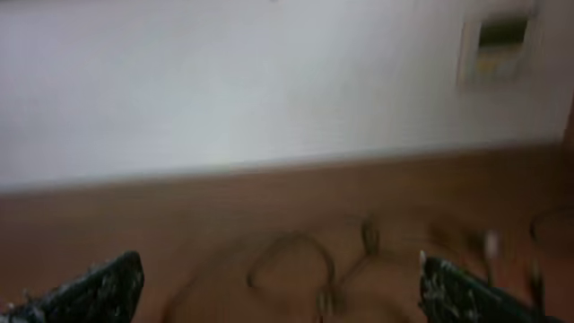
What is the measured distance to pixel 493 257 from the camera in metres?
0.340

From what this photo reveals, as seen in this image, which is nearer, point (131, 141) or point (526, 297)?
point (526, 297)

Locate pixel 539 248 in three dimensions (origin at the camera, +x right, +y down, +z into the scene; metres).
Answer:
(0.306, 0.106, 0.346)

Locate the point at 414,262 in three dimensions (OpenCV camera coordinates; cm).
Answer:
(15.6, 12.2, 34.7)

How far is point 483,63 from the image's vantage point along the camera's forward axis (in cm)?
55.9

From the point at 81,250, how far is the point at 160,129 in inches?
10.95

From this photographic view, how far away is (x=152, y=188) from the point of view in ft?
2.002

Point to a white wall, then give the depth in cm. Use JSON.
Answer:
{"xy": [269, 80], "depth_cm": 57.9}

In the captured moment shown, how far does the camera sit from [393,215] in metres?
0.439

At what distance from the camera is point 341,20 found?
1.754 feet

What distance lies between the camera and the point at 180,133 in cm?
62.5

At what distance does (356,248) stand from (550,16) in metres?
0.560

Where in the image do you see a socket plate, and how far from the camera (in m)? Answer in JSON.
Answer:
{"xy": [499, 40], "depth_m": 0.542}

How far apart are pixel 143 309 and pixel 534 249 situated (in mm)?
462

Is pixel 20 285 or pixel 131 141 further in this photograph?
pixel 131 141

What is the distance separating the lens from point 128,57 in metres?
0.564

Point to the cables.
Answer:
(326, 300)

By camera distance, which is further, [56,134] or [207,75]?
[56,134]

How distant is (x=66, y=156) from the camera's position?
649mm

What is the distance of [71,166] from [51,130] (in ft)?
0.287
